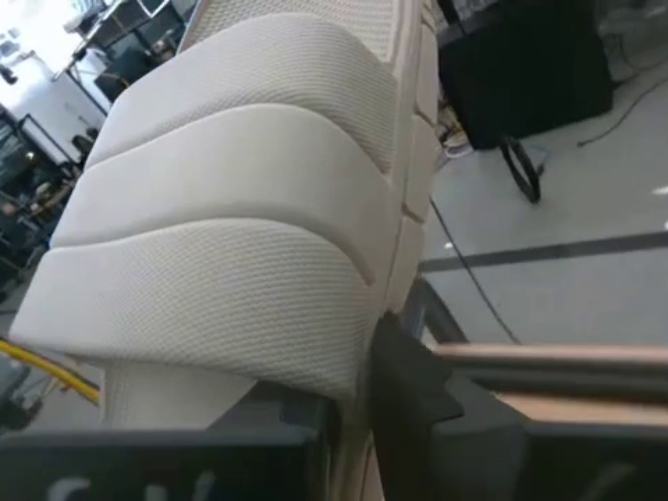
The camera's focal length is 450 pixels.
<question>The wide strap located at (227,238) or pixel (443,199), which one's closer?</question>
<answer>wide strap located at (227,238)</answer>
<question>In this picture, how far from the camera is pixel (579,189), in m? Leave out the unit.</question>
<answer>1.59</answer>
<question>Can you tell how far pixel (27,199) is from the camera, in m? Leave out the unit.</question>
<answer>4.27</answer>
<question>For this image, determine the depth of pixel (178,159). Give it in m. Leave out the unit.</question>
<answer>0.09</answer>
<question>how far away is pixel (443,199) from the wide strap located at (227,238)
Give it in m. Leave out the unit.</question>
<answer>2.03</answer>
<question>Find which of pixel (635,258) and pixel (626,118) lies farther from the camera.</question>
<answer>pixel (626,118)</answer>
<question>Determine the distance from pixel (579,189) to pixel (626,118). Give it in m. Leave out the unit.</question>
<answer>0.40</answer>
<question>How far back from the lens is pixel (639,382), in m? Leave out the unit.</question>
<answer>0.25</answer>
